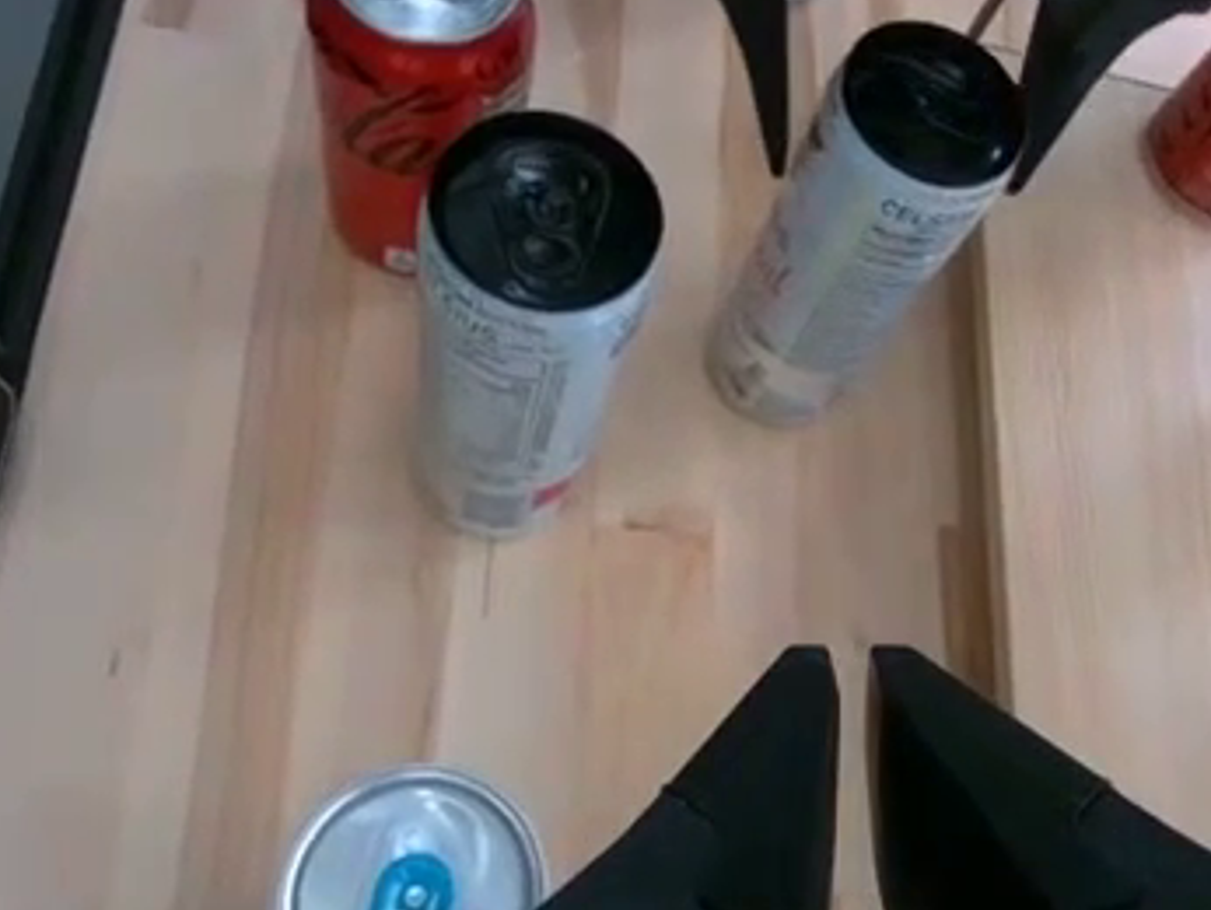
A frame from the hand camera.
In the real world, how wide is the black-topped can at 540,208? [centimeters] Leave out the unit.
4.8

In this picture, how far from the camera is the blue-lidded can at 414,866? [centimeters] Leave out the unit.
22.6

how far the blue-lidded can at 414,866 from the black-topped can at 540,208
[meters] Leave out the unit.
0.147

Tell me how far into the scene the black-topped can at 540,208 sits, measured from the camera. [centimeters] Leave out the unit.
26.3

